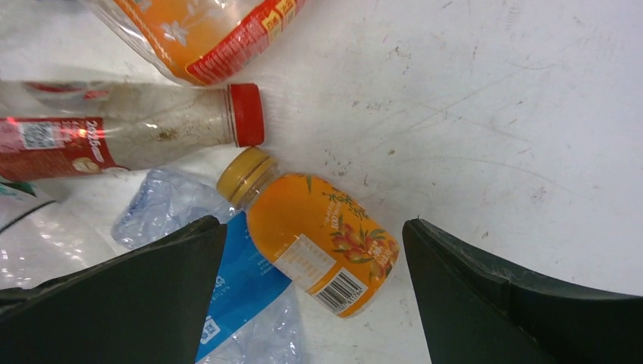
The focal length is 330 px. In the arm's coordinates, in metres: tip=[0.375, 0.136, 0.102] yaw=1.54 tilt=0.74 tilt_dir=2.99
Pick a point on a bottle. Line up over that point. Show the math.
Bottle: at (315, 234)
Going straight down, the gripper lands at: (305, 203)
Offset right in the image ≈ 0.004 m
Offset up in the image ≈ -0.016 m
Image right, in the arm's axes = (cos(yaw), sin(yaw)) = (cos(1.54), sin(1.54)) = (0.031, 1.000)
Image up, in the arm's axes = (-sin(yaw), cos(yaw)) = (-1.000, 0.031)
Move = offset right × image right + offset up × image up = 0.004 × (0.031, 1.000) + (-0.016) × (-1.000, 0.031) = (0.016, 0.004) m
Goal = tip + move = (0.375, 0.136) + (0.016, 0.004) = (0.391, 0.140) m
Distance to move = √(0.016² + 0.004²) = 0.016 m
Lined up to begin with (within 0.02 m)? 0.016 < 0.02, so yes
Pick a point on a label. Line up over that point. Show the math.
Label: at (52, 147)
Going straight down, the gripper lands at: (305, 203)
Offset right in the image ≈ -0.129 m
Offset up in the image ≈ 0.034 m
Image right, in the arm's axes = (cos(yaw), sin(yaw)) = (cos(1.54), sin(1.54)) = (0.031, 1.000)
Image up, in the arm's axes = (-sin(yaw), cos(yaw)) = (-1.000, 0.031)
Move = offset right × image right + offset up × image up = -0.129 × (0.031, 1.000) + 0.034 × (-1.000, 0.031) = (-0.038, -0.128) m
Goal = tip + move = (0.375, 0.136) + (-0.038, -0.128) = (0.337, 0.008) m
Distance to move = √((-0.038)² + (-0.128)²) = 0.134 m
Lined up to begin with (within 0.02 m)? 0.134 ≥ 0.02, so no
